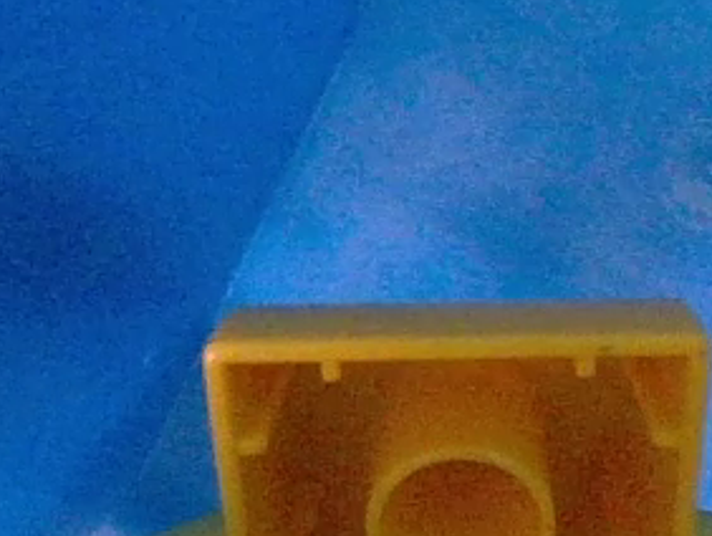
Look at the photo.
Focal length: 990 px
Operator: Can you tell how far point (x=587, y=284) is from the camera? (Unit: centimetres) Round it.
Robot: 15 centimetres
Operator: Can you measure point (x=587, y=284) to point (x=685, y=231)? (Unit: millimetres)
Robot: 18 millimetres
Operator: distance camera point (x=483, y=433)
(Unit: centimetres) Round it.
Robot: 7 centimetres
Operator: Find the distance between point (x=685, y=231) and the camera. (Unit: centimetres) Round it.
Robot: 15 centimetres
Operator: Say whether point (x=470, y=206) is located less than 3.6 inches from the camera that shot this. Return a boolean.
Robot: false
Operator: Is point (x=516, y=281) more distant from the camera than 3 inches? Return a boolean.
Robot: true
